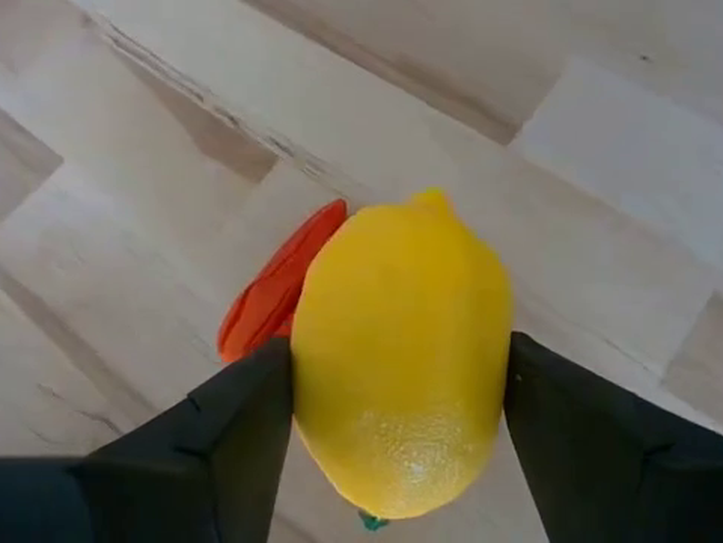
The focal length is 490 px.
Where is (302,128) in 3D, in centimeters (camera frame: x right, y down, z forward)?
(-1.9, -4.6, 15.8)

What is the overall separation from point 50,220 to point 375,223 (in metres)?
0.118

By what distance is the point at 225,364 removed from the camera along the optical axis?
0.135 metres

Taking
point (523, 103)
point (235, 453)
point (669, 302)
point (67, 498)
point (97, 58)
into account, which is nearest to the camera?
point (67, 498)

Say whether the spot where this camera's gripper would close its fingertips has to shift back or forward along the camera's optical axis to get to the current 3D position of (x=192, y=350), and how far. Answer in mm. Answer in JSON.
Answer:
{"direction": "forward", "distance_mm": 28}

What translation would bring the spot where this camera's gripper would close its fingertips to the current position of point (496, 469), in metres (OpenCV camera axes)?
(0.024, 0.029, 0.010)

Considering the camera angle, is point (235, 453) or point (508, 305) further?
point (508, 305)

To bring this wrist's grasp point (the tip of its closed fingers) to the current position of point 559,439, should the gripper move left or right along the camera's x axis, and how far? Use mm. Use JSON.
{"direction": "right", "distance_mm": 23}

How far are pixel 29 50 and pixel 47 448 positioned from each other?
0.147 meters

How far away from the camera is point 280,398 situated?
8.9cm

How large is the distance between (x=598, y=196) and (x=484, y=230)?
3.5cm

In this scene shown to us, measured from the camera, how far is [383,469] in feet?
0.289

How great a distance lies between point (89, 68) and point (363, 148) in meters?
0.108

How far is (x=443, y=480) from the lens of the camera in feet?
0.294

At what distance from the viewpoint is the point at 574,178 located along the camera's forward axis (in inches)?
5.66

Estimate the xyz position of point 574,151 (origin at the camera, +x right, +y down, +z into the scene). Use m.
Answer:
(0.064, -0.036, 0.147)

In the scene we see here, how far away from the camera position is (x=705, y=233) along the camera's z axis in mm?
135

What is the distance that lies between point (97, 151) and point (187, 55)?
4.7cm

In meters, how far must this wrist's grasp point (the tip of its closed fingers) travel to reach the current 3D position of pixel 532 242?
0.057

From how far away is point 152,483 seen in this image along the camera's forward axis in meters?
0.045

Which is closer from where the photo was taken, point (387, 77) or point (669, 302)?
point (669, 302)

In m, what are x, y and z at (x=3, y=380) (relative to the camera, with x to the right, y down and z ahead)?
(-0.104, 0.032, 0.139)

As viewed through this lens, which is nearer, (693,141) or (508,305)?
(508,305)

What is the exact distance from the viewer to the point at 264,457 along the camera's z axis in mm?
80

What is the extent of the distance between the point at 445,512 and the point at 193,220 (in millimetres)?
109

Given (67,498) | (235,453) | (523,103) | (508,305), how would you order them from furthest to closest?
(523,103), (508,305), (235,453), (67,498)

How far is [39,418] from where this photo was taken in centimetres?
13.5
